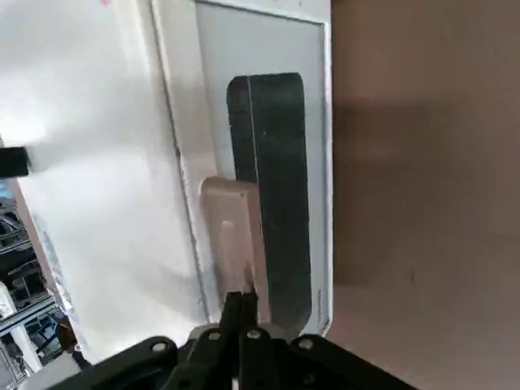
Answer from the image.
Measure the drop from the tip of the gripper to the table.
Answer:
19.0cm
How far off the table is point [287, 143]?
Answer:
9.3cm
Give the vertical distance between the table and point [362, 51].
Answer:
0.0cm
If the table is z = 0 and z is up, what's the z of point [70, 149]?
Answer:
20.4cm
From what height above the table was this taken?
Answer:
28.2cm
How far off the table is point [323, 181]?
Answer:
3.7cm
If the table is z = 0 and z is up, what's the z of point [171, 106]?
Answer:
19.2cm
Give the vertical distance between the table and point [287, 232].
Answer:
9.9cm
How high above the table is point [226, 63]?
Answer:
15.2cm
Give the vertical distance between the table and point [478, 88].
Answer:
0.0cm
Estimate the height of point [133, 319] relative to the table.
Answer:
20.4cm
